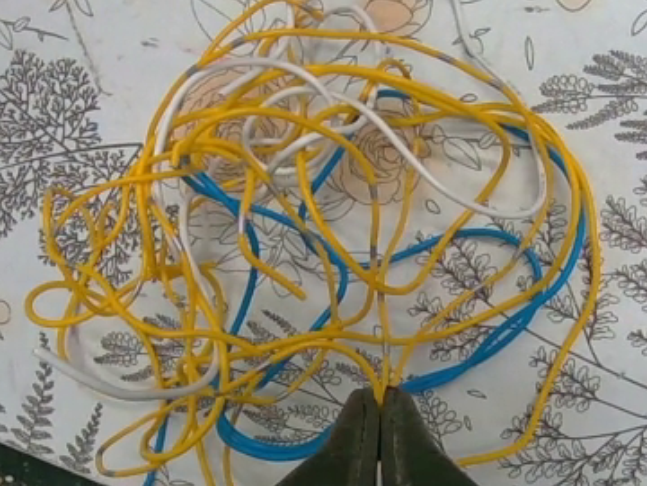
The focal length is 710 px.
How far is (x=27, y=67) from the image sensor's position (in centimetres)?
22.6

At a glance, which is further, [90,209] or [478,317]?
[90,209]

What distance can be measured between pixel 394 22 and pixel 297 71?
0.03m

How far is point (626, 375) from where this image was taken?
17.0 cm

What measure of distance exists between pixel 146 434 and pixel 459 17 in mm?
145

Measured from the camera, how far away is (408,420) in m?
0.12

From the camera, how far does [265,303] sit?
199 mm

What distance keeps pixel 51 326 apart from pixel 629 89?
0.575ft

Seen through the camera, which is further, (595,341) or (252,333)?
(252,333)

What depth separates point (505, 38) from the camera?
0.19 m

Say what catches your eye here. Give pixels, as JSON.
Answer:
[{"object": "cables", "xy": [319, 222]}]

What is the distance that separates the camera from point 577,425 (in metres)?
0.17

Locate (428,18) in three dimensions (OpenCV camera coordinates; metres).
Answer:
(0.028, -0.059, 0.193)

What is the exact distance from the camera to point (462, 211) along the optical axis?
0.609ft

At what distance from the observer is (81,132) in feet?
0.72

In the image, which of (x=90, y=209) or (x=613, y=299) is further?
(x=90, y=209)

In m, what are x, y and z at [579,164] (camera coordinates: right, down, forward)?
(0.065, -0.020, 0.177)

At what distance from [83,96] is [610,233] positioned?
15.5 cm
